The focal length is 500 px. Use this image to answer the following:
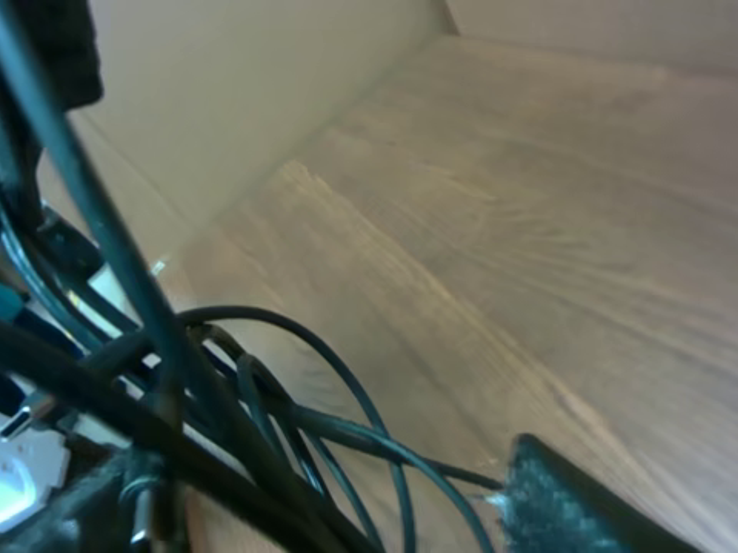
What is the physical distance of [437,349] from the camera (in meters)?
0.50

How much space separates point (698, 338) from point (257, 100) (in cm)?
75.8

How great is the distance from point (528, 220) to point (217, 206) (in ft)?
1.99

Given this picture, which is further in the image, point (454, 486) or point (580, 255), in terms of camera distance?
point (580, 255)

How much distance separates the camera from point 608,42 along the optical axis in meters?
0.65

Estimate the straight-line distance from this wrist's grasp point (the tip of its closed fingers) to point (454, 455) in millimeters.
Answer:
353

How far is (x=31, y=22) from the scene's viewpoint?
161mm

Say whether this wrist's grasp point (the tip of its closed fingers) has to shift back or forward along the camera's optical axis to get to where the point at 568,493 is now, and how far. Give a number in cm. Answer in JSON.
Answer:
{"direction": "back", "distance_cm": 2.4}

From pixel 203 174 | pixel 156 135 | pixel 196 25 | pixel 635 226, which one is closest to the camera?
pixel 635 226

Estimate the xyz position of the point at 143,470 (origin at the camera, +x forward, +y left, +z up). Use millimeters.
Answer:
(75, 35, -30)

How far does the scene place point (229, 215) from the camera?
92.8cm

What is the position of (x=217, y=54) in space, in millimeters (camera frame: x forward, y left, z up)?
(814, 252, 369)

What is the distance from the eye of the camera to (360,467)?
455 millimetres

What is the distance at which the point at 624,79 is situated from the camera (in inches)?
24.55

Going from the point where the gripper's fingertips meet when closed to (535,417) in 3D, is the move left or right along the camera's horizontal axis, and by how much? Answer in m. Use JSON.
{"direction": "right", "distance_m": 0.138}

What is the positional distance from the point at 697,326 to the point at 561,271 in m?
0.12

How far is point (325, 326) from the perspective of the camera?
60.1 centimetres

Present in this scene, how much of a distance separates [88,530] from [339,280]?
0.59m

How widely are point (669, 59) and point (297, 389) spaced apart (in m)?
0.58

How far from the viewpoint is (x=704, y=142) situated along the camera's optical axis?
0.50 metres

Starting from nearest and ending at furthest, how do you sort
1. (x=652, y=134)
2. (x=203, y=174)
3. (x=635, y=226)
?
1. (x=635, y=226)
2. (x=652, y=134)
3. (x=203, y=174)

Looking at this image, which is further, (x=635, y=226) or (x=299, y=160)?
(x=299, y=160)

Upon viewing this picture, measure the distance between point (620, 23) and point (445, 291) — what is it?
0.40 metres

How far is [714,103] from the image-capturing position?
528 mm

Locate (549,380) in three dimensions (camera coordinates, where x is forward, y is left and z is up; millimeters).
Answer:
(421, -151, -87)

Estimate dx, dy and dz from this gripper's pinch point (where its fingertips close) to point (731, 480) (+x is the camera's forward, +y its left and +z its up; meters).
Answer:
(0.227, -0.233, -0.095)
